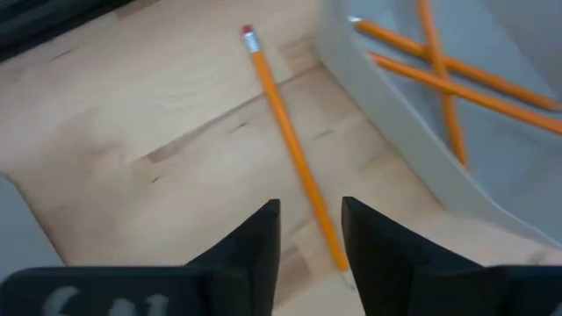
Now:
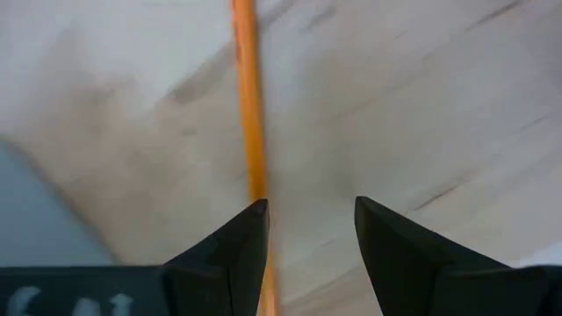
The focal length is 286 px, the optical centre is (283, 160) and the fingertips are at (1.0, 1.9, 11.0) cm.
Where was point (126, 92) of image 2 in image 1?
[116, 151]
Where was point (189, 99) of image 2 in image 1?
[159, 159]
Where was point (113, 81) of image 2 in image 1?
[109, 143]
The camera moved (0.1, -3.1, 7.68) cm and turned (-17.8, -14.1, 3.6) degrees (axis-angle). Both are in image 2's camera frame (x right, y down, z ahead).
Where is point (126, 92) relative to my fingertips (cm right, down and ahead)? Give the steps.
In image 1: (116, 151)
Lens distortion: small
Corrected for the turn = (116, 151) rotated by (17.8, 14.1, -3.6) degrees = (192, 72)
Parallax in x = 192 − 126 = 66 px
Pixels from centre = 192 − 283 = -91 px
Depth = (focal length × move right − pixels from centre × move ahead) ÷ parallax = (286 × 0.1 − (-91) × 7.68) ÷ 66 = (28.6 − (-698.88)) ÷ 66 = 727.48 ÷ 66 = 11.0 cm
Right of the camera = (x − centre x) × depth ÷ focal length = (126 − 283) × 11.0 ÷ 286 = -6.0 cm
Down from the camera = (y − centre y) × depth ÷ focal length = (92 − 160) × 11.0 ÷ 286 = -2.6 cm
Offset = (right, down, depth) − fingertips = (-6.0, -2.6, 11.0) − (1.0, 1.9, 11.0) = (-7.0, -4.5, 0.0) cm
Between the fingers? no
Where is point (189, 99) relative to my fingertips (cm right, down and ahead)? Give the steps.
In image 1: (159, 159)
Lens distortion: small
Corrected for the turn = (159, 159) rotated by (17.8, 14.1, -3.6) degrees = (230, 76)
Parallax in x = 230 − 189 = 41 px
Pixels from centre = 230 − 283 = -53 px
Depth = (focal length × move right − pixels from centre × move ahead) ÷ parallax = (286 × 0.1 − (-53) × 7.68) ÷ 41 = (28.6 − (-407.04)) ÷ 41 = 435.64 ÷ 41 = 10.6 cm
Right of the camera = (x − centre x) × depth ÷ focal length = (189 − 283) × 10.6 ÷ 286 = -3.5 cm
Down from the camera = (y − centre y) × depth ÷ focal length = (99 − 160) × 10.6 ÷ 286 = -2.3 cm
Offset = (right, down, depth) − fingertips = (-3.5, -2.3, 10.6) − (1.0, 1.9, 11.0) = (-4.5, -4.2, -0.4) cm
Between the fingers? no
